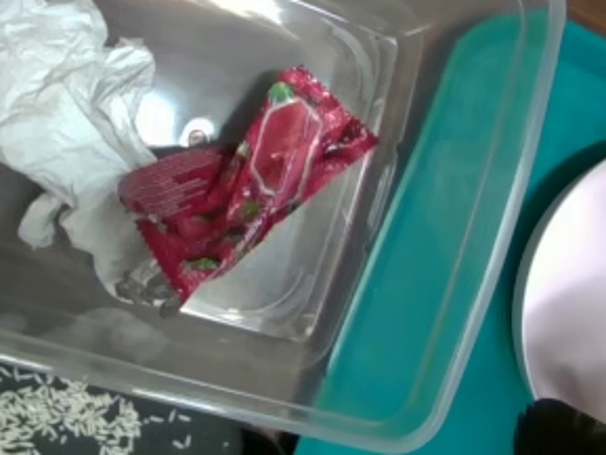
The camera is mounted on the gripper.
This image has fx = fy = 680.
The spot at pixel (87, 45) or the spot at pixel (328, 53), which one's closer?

the spot at pixel (87, 45)

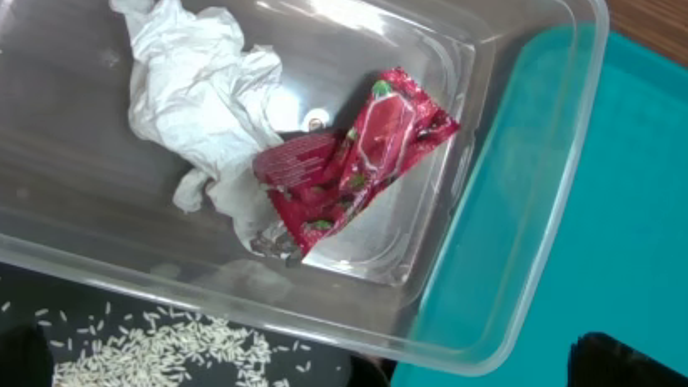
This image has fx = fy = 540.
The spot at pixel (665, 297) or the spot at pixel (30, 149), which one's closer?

the spot at pixel (30, 149)

